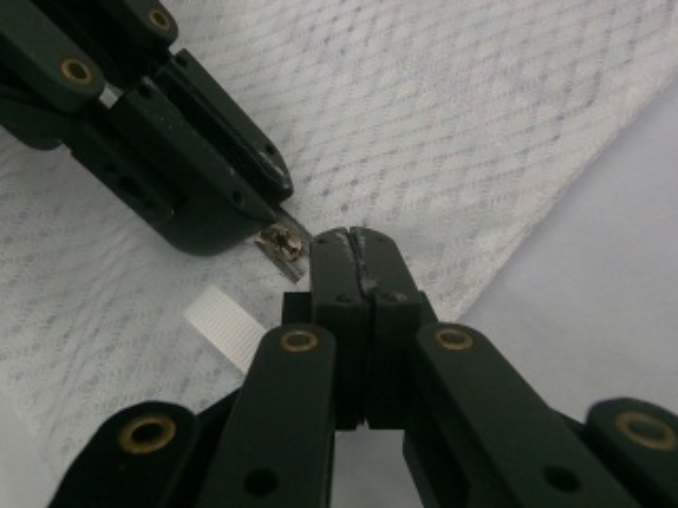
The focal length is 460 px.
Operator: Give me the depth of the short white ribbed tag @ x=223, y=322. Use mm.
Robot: 110 mm from the camera.
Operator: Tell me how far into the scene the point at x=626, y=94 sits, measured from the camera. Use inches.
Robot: I'd say 4.8 in.
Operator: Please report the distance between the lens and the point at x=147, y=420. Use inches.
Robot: The depth is 2.2 in.
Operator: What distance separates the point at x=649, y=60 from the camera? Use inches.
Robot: That's 4.9 in.
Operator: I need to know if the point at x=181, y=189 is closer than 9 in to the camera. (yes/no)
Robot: Yes
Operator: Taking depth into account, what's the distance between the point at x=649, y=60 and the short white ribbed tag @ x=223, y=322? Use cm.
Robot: The distance is about 13.1 cm.
